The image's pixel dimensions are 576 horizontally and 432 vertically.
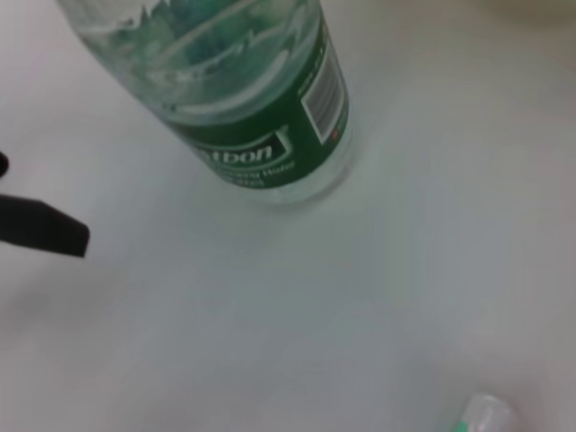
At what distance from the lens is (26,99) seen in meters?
0.277

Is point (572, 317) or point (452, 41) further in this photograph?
point (452, 41)

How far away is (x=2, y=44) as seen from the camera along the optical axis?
0.953ft

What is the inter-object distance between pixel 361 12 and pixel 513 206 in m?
0.103

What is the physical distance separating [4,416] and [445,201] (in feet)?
0.633

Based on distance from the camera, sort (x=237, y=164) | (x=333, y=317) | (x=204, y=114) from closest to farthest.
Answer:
(x=204, y=114) < (x=237, y=164) < (x=333, y=317)

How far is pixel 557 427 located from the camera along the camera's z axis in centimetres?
18.7

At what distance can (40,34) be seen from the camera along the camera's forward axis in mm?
287

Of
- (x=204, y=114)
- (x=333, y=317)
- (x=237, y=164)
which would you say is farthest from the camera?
(x=333, y=317)

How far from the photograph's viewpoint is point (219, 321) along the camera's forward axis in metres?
0.225

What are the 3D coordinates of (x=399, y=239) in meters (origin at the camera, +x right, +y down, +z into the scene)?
(0.042, 0.009, 0.217)

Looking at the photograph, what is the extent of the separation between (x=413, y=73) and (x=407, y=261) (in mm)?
77

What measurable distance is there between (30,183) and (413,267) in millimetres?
172

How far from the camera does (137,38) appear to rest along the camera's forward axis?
12.6cm

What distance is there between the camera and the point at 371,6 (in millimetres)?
247

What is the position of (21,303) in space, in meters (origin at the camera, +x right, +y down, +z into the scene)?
(-0.111, 0.037, 0.248)

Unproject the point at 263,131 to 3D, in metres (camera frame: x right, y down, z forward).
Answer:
(-0.007, -0.024, 0.164)

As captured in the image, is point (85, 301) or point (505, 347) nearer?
point (505, 347)

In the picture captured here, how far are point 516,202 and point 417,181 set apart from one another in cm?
3.6

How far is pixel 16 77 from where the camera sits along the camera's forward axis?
0.282 meters

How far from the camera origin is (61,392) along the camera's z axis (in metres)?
0.232

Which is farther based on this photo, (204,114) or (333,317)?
(333,317)

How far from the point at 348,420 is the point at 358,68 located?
0.451ft
